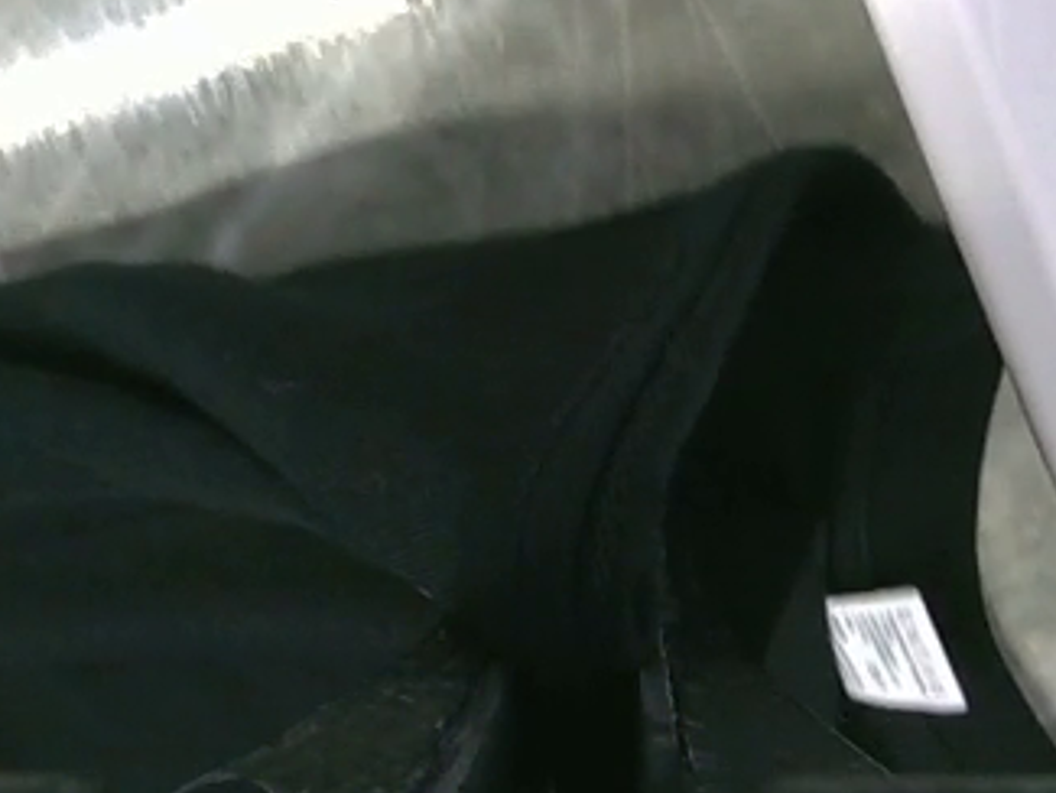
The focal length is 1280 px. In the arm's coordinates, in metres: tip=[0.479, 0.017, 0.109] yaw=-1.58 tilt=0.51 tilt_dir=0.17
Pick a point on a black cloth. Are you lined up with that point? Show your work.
Black cloth: at (147, 508)
Going straight down, the gripper lands at: (594, 561)
Error right in the picture ~ -0.098 m
Error up in the picture ~ -0.037 m, ignoring height (the point only appears above the landing spot because of the viewpoint)
Picture right, in the arm's axes = (cos(yaw), sin(yaw)) = (cos(-1.58), sin(-1.58)) = (-0.009, -1.000)
Picture up, in the arm's axes = (-sin(yaw), cos(yaw)) = (1.000, -0.009)
Move = error right * picture right + error up * picture up = -0.098 * (-0.009, -1.000) + (-0.037) * (1.000, -0.009) = (-0.036, 0.098) m
Target = tip + move = (0.479, 0.017) + (-0.036, 0.098) = (0.443, 0.115) m
Length of the move = sqrt((-0.036)**2 + 0.098**2) = 0.104 m
Lined up (within 0.02 m)? 0.104 >= 0.02, so no
